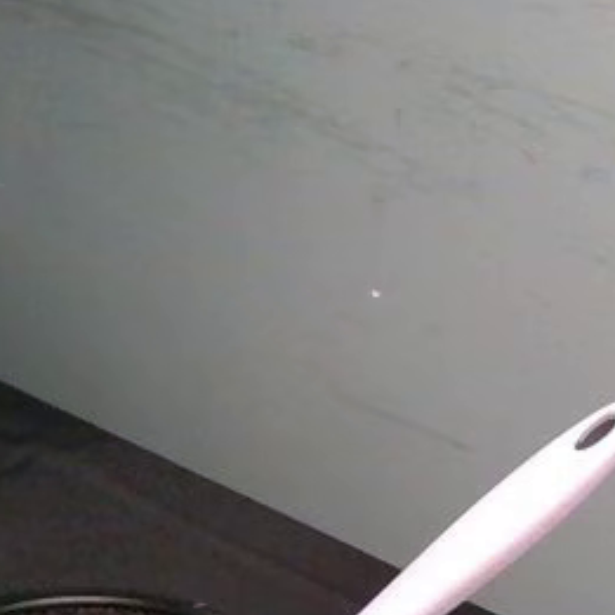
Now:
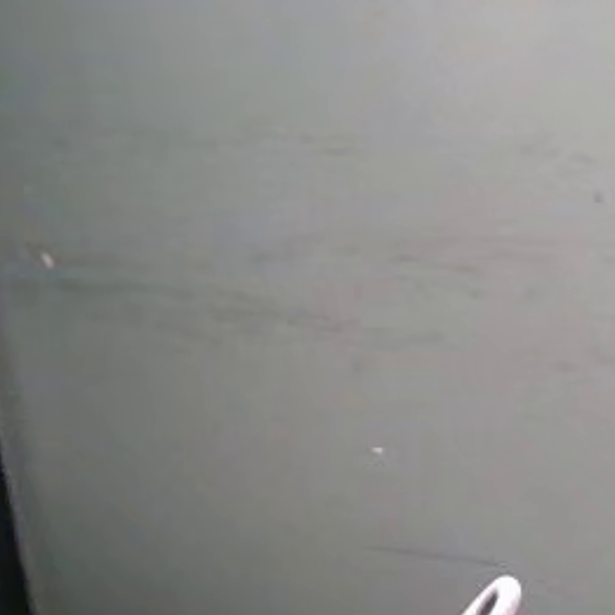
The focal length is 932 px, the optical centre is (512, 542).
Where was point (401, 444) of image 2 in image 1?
[400, 294]
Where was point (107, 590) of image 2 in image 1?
[34, 366]
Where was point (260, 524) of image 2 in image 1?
[222, 339]
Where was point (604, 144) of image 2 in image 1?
out of view
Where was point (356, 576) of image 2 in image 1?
[313, 421]
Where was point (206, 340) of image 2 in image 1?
[215, 120]
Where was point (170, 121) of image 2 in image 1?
out of view
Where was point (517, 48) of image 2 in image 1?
out of view
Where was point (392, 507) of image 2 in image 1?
[371, 359]
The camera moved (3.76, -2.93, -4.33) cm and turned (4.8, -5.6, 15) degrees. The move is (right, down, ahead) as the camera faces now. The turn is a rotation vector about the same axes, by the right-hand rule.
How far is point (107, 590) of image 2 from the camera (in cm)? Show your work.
Match in image 1: (34, 366)
Lens distortion: small
Without the rotation = (34, 366) rotated by (-4.8, 5.6, -15) degrees = (128, 562)
Shift in y = 562 - 590 = -28 px
Pixels from centre = 562 - 542 = 20 px
Depth = (focal length * move down - pixels from centre * move ahead) / shift = (932 * (-2.93) - 20 * (-4.33)) / (-28) = (-2730.76 - (-86.6)) / (-28) = -2644.16 / (-28) = 94.4 cm
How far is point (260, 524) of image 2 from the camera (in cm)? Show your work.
Match in image 1: (222, 339)
Lens distortion: small
Without the rotation = (222, 339) rotated by (-4.8, 5.6, -15) degrees = (290, 490)
Shift in y = 490 - 524 = -34 px
Pixels from centre = 490 - 542 = -52 px
Depth = (focal length * move down - pixels from centre * move ahead) / shift = (932 * (-2.93) - (-52) * (-4.33)) / (-34) = (-2730.76 - 225.16) / (-34) = -2955.92 / (-34) = 86.9 cm
